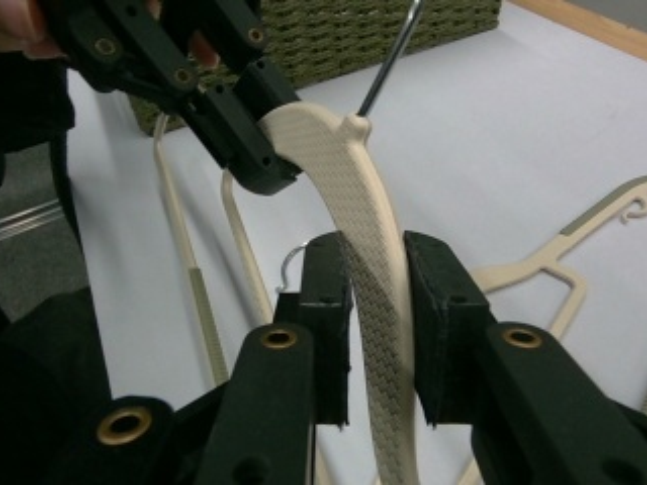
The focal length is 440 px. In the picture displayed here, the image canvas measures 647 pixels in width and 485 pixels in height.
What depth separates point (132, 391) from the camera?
0.729 feet

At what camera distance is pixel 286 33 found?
36.4 centimetres

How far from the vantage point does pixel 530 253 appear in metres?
0.26

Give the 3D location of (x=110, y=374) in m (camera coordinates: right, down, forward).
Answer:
(-0.110, 0.069, 0.229)

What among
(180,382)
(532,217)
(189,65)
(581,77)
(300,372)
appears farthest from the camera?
(581,77)

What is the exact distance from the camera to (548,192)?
29.1cm

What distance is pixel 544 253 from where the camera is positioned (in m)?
0.25

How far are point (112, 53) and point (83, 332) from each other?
29.3 cm

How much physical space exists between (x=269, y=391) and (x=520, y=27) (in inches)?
20.24

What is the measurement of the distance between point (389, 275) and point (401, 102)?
32.2 centimetres

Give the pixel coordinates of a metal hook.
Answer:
(389, 61)

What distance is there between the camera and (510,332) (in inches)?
2.76

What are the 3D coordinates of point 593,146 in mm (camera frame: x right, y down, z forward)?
(200, -71, 319)

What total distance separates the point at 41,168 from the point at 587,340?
5.871 feet

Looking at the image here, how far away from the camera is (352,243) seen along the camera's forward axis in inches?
3.80

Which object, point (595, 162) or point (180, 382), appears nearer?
point (180, 382)

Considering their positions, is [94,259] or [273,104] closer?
[273,104]

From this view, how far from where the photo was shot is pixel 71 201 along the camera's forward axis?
0.33 m
